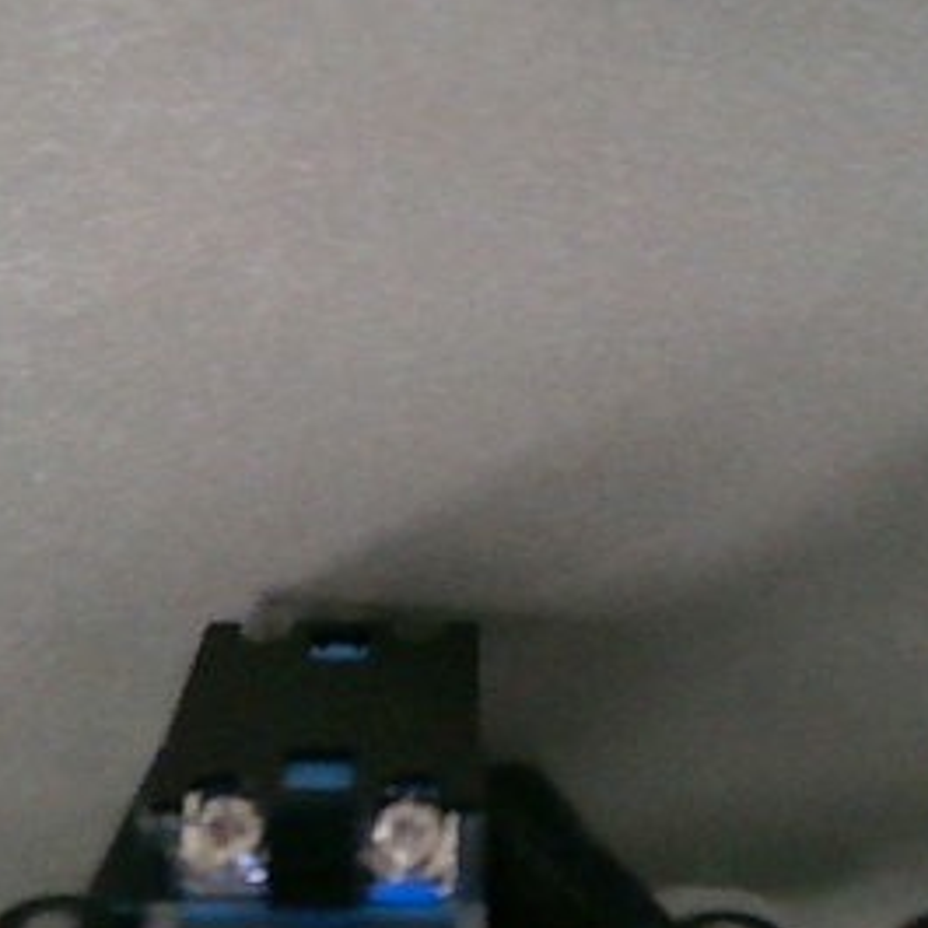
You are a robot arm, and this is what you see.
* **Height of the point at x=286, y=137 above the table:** 0 millimeters.
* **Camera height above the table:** 129 millimeters.
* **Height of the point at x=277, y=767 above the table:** 27 millimeters.
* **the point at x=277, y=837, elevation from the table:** 34 millimeters.
